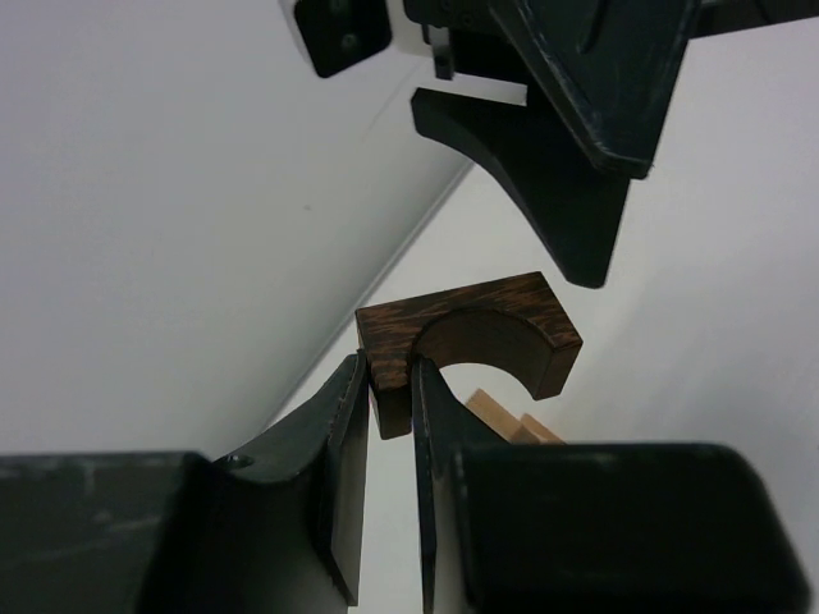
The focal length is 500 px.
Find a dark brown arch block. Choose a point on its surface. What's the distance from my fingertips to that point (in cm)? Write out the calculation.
Where the fingertips would meet: at (391, 370), depth ~ 14.9 cm
Dark brown arch block: at (512, 299), depth ~ 14.9 cm
Forward = object depth - fingertip depth = 14.9 - 14.9 = 0.0 cm
Right of the fingertips ~ 3.6 cm
Down from the fingertips ~ -2.1 cm
Distance = sqrt(forward**2 + right**2 + down**2) = sqrt(0.0**2 + 3.6**2 + (-2.1)**2) = 4.2 cm
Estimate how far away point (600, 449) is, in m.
0.03
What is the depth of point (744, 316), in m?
0.39
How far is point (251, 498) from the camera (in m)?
0.04
